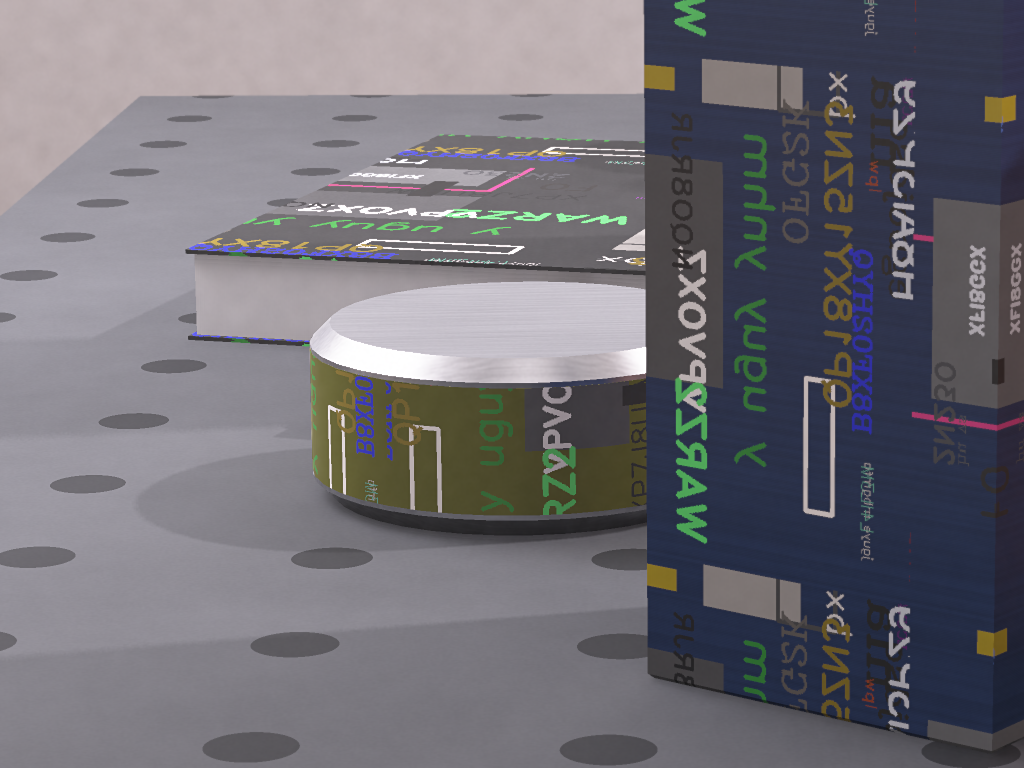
So how far away from us is the can @ <485, 408> in this picture? about 69.8 centimetres
I need the depth offset of the spot at <165, 11> relative to the spot at <1022, 232>, please. about 386.8 centimetres
Estimate depth: the spot at <299, 387>. about 83.8 centimetres
